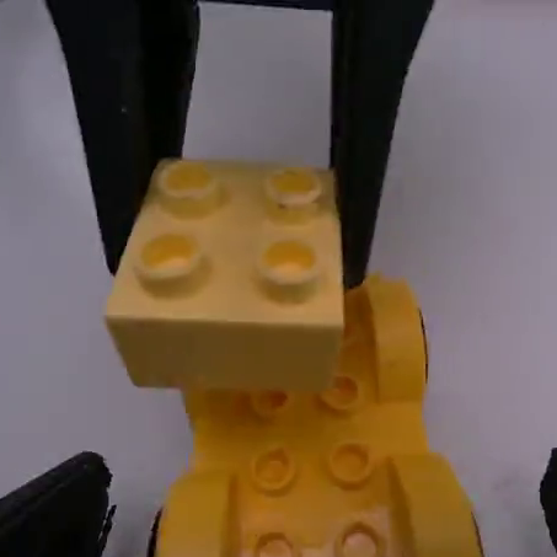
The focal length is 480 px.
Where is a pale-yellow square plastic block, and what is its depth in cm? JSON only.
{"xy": [226, 300], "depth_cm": 6.5}
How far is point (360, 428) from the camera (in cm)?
9.9
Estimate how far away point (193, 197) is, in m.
0.073
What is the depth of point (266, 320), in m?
0.064
